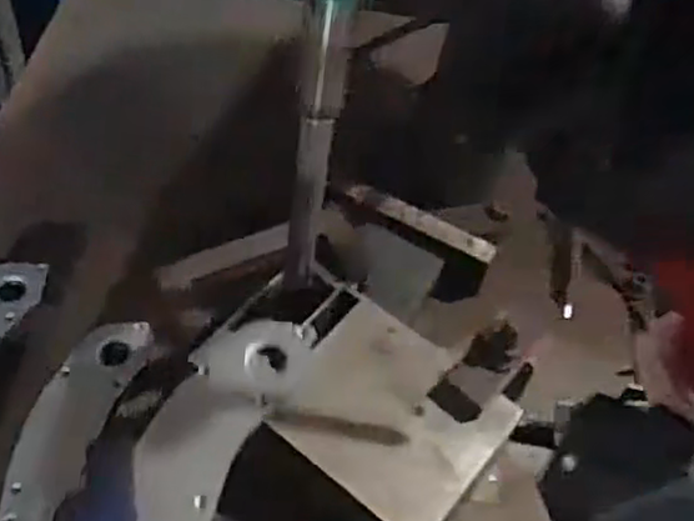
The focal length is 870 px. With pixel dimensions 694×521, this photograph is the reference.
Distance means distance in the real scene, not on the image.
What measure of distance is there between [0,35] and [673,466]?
3.067 feet

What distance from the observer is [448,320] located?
67.7cm

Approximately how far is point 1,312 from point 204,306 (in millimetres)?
213

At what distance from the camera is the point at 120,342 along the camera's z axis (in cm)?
66.5

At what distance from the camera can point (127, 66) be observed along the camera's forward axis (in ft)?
3.019

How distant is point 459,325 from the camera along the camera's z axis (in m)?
0.677

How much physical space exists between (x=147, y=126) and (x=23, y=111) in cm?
12.5

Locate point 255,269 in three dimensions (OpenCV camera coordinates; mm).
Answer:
(-61, 6, 571)

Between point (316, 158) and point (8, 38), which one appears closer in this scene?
point (316, 158)

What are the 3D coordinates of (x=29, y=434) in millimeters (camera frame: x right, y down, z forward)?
(-226, 123, 610)

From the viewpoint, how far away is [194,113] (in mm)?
918

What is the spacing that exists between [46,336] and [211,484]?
9.92 inches

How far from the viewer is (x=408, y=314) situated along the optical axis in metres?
0.675

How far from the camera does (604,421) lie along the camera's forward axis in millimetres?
208

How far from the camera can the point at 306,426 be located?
529 millimetres

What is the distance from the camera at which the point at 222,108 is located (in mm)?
923

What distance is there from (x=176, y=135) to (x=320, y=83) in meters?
0.498

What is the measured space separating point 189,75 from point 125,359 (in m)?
0.390

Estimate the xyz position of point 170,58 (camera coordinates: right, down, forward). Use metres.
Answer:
(-0.195, -0.223, 0.940)
